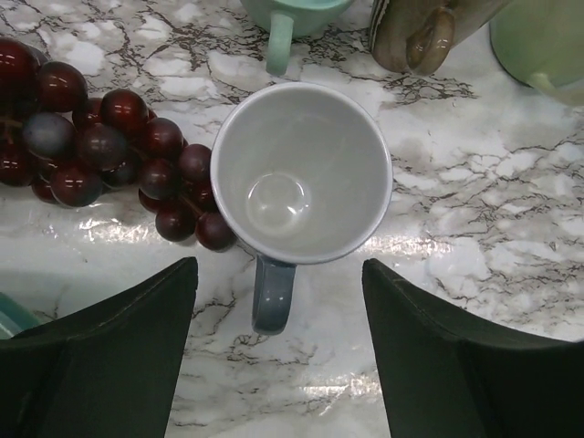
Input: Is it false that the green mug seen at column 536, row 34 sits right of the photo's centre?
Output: no
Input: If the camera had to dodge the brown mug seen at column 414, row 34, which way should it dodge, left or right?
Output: left
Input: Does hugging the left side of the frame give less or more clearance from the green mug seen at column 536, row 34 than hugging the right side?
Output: more
